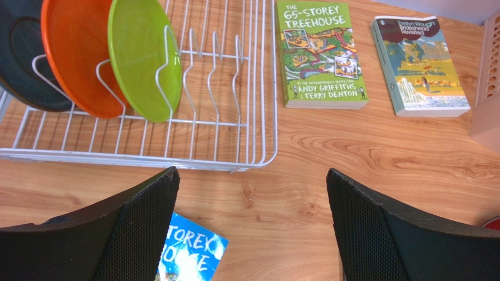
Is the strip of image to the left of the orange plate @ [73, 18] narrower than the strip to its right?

yes

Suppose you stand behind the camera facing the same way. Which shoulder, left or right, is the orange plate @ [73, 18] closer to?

left

